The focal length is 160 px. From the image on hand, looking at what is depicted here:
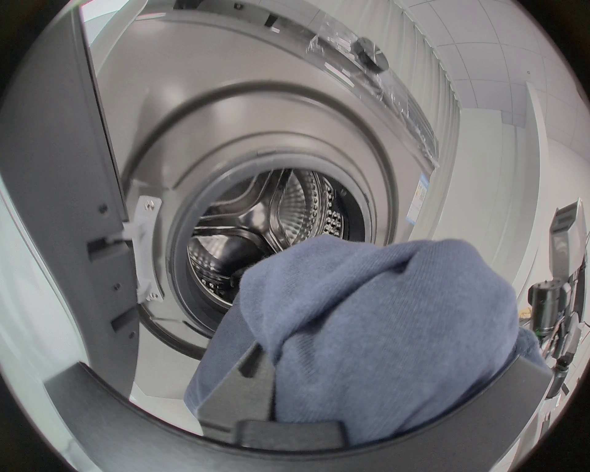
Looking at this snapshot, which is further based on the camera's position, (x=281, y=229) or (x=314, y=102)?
(x=281, y=229)

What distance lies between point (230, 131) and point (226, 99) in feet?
0.103

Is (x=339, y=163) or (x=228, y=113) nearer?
(x=228, y=113)

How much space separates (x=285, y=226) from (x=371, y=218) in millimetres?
315

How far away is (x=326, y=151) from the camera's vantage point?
177 millimetres

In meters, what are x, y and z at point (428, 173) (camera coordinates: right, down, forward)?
(0.306, -0.142, 0.281)

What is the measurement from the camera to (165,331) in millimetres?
175

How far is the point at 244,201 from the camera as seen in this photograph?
42.8 centimetres

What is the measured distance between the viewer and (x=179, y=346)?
18.9 centimetres

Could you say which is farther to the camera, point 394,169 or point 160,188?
point 394,169

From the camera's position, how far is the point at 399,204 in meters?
0.268

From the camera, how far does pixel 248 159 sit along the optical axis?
145 millimetres

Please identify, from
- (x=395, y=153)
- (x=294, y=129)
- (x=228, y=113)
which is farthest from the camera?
(x=395, y=153)

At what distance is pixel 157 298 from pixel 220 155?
18.6 centimetres

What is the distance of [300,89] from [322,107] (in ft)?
0.111

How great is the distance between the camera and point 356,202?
0.231 meters

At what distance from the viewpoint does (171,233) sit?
140 millimetres

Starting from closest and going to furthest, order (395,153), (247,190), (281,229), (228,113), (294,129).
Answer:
(228,113) < (294,129) < (395,153) < (247,190) < (281,229)

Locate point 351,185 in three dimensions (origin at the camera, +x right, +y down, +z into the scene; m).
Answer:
(0.078, -0.068, 0.204)

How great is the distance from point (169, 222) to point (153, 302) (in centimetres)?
11.7

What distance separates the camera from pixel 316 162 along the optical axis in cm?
17.3

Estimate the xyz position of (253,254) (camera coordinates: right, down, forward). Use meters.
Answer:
(-0.130, 0.061, 0.507)

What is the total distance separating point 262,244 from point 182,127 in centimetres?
41.7
